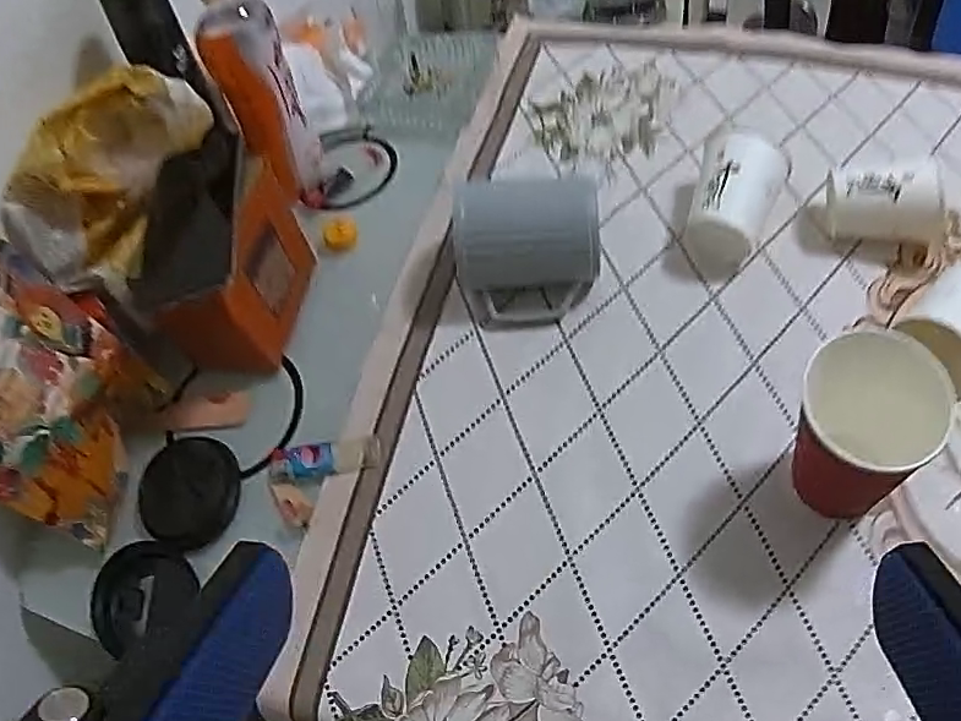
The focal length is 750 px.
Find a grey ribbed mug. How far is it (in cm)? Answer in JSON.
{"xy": [520, 235], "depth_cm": 52.3}
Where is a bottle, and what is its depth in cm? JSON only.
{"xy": [241, 53], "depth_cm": 53.1}
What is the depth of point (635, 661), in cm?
41.6
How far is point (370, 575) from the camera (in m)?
0.457
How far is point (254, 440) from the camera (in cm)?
52.6
